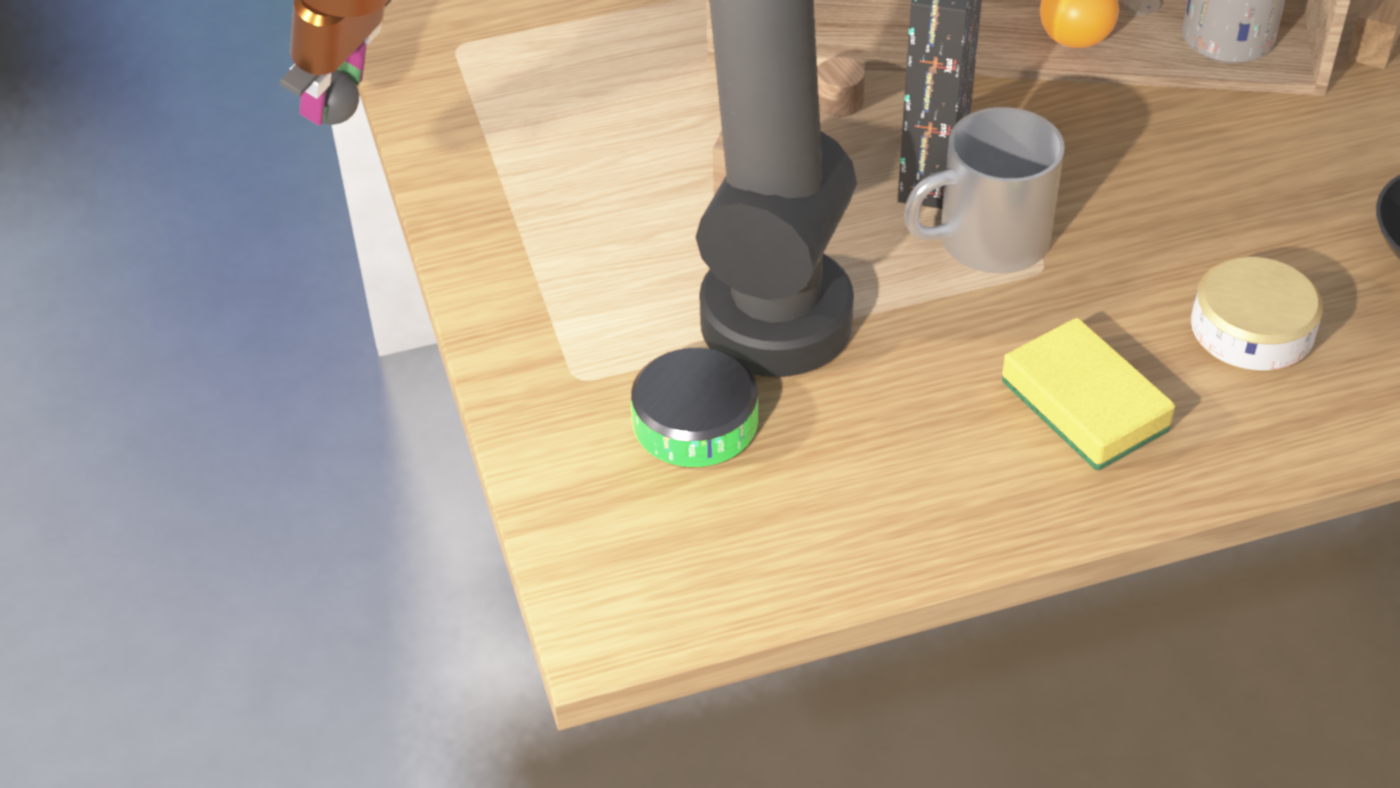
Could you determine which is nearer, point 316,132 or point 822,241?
point 822,241

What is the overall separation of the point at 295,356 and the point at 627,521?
3.540ft

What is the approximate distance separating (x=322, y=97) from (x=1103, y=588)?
40.23 inches

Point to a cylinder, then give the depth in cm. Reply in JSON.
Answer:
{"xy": [841, 86], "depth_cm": 155.3}

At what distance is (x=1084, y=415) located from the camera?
1.319 m

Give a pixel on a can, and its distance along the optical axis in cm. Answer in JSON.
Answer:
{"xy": [694, 407], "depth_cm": 132.1}

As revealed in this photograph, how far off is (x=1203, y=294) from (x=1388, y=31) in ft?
1.147

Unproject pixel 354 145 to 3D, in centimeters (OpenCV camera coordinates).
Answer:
(-35.7, -25.6, 206.3)

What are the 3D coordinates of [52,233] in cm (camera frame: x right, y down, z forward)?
(-79.0, -19.6, 244.0)

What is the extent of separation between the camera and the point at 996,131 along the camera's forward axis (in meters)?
1.454

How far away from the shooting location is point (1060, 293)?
1436 millimetres

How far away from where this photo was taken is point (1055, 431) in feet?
4.407

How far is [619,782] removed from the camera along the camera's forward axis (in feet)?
6.224

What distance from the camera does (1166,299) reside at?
56.28 inches

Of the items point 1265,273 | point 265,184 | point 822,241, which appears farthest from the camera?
point 265,184

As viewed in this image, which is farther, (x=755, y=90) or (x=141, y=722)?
(x=141, y=722)

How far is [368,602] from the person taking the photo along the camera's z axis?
6.720ft

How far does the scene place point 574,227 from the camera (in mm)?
1494

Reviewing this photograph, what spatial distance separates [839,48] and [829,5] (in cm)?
5.8
